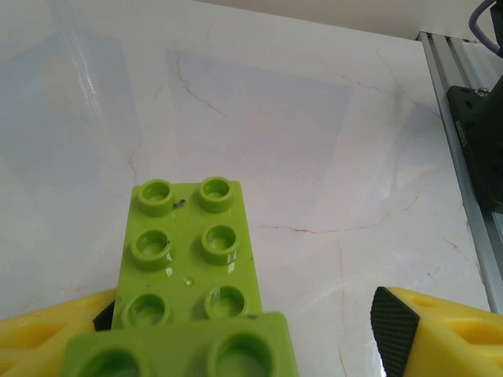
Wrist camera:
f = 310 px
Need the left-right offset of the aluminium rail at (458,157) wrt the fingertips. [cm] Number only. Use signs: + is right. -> +19
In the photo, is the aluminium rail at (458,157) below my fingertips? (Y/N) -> N
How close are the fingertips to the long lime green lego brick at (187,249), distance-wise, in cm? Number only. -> 3
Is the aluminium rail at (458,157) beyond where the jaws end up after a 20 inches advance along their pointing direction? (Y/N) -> N
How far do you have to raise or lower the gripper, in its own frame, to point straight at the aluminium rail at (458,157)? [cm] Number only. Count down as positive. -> +3
